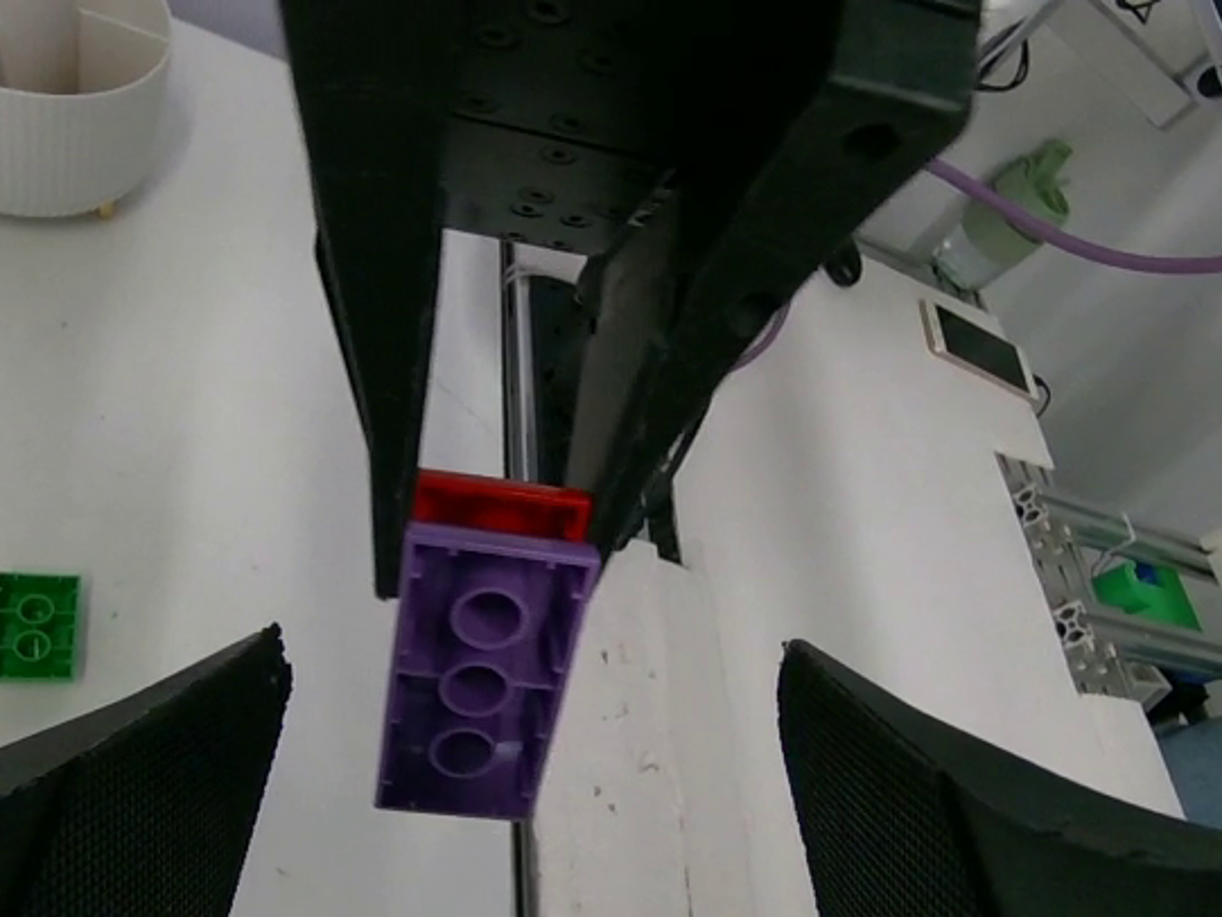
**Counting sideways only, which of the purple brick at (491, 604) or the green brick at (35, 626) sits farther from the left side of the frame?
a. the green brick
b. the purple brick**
b.

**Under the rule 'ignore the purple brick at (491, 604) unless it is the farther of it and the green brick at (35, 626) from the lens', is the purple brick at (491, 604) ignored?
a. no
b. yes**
b.

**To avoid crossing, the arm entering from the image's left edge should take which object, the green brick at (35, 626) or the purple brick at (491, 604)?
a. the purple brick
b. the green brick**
b.

